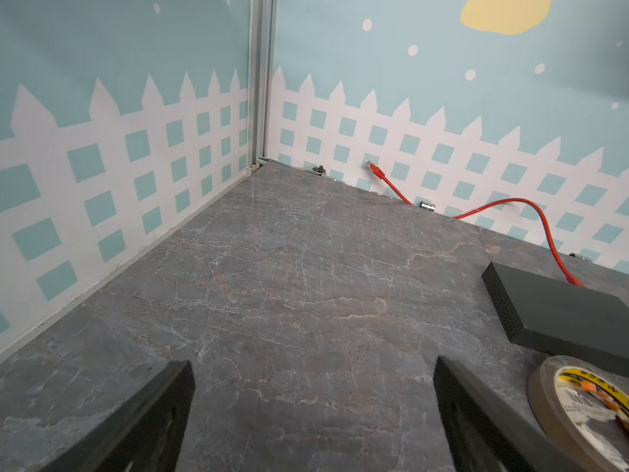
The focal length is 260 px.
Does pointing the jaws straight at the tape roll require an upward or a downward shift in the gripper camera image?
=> Down.
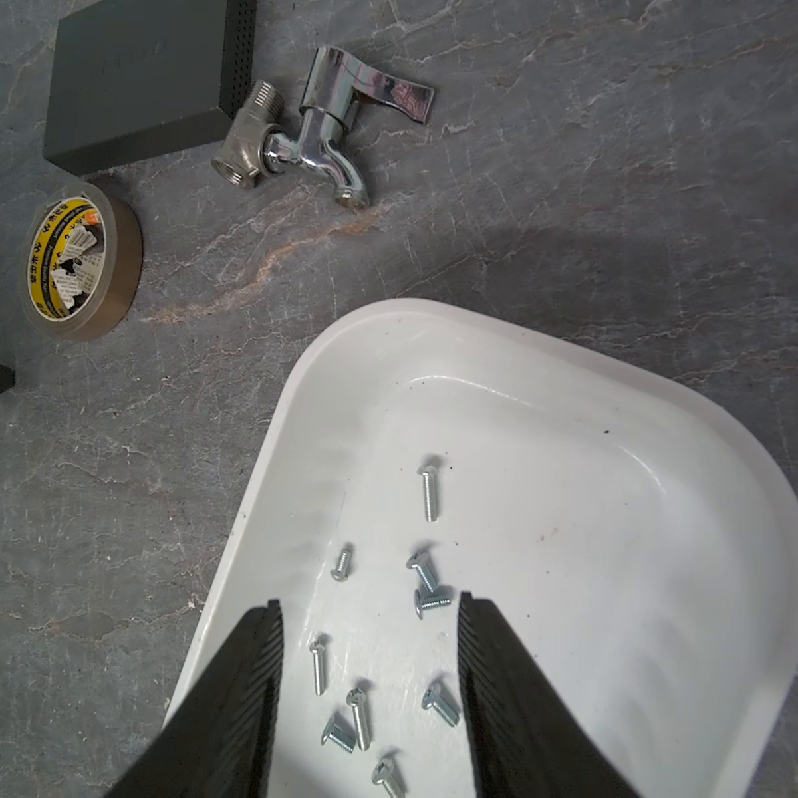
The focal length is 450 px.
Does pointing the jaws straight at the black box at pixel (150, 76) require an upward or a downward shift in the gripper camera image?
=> Up.
